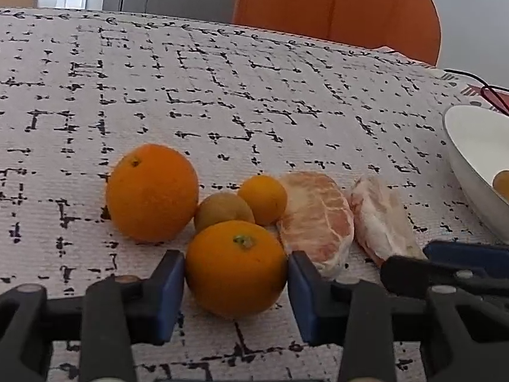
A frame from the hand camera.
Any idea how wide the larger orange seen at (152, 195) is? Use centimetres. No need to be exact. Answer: 4 centimetres.
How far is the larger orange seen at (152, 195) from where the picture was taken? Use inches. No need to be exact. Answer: 7 inches.
